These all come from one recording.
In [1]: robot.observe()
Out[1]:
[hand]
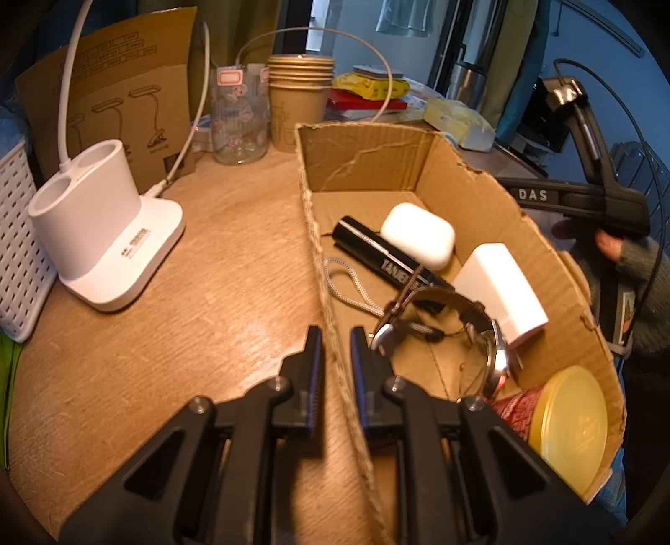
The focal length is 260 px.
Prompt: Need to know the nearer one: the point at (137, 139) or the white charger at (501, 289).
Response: the white charger at (501, 289)

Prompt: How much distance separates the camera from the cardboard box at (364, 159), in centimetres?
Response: approximately 20.1 cm

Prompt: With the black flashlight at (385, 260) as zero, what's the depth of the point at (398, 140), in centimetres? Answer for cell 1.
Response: approximately 3.6 cm

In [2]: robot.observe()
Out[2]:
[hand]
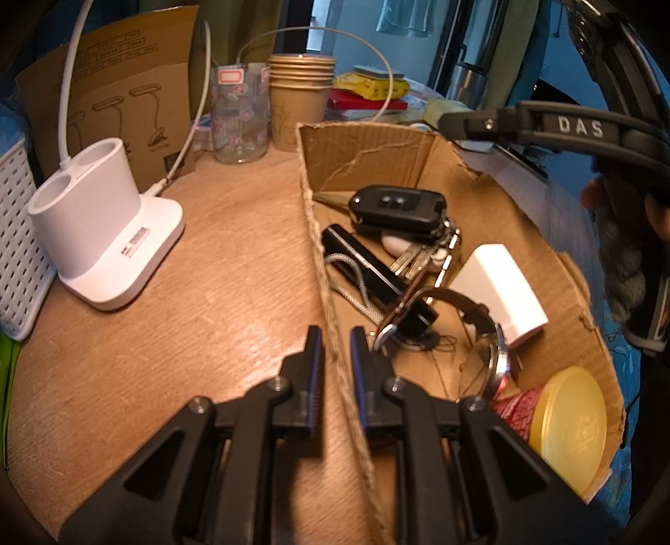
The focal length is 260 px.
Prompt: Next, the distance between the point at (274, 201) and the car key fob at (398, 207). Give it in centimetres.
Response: approximately 10.4 cm

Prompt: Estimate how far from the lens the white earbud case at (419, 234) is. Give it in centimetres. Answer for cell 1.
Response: approximately 16.4 cm

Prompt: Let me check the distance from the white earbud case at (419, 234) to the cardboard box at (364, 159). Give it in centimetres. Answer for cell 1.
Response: approximately 8.4 cm

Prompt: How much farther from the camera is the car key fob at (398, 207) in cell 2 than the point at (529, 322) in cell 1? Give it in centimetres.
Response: 5.8 cm

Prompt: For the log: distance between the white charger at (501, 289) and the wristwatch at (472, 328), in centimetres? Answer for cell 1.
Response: approximately 2.7 cm

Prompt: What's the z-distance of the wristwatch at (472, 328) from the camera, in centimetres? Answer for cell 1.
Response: approximately 12.6 cm

